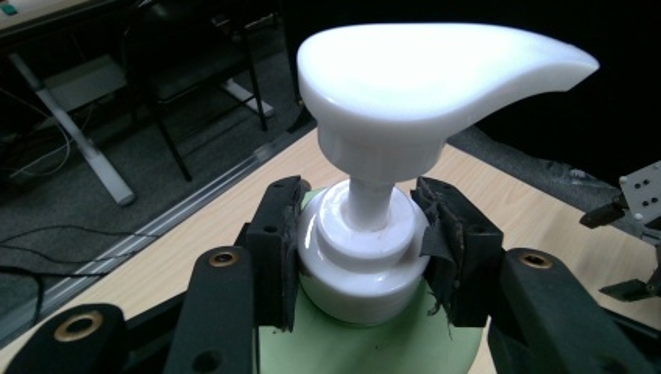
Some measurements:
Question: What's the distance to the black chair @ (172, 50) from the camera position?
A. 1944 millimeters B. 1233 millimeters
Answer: B

